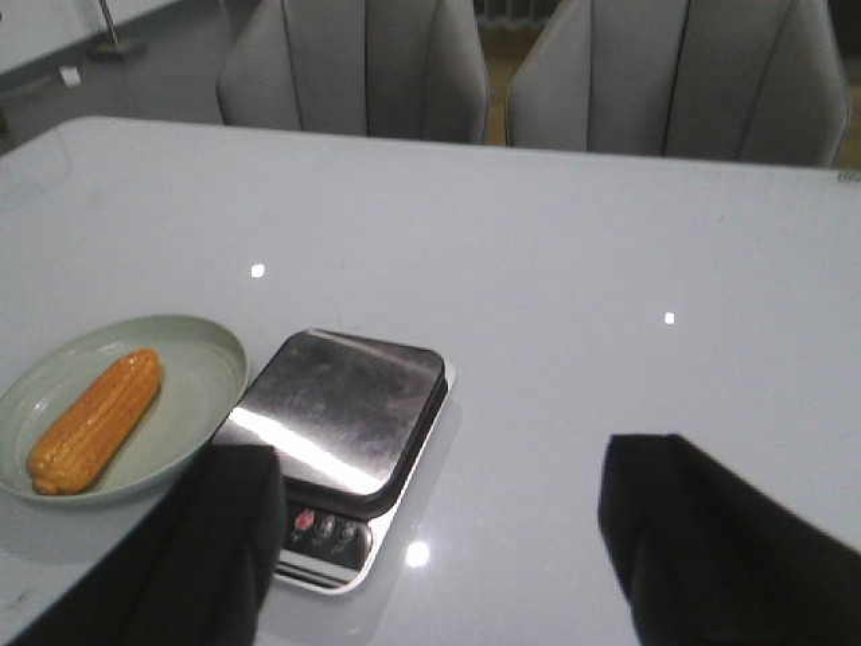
> Camera-frame coordinates of the corn (x right, y down, z forward), in cm?
[-24.1, 9.6, 46.0]
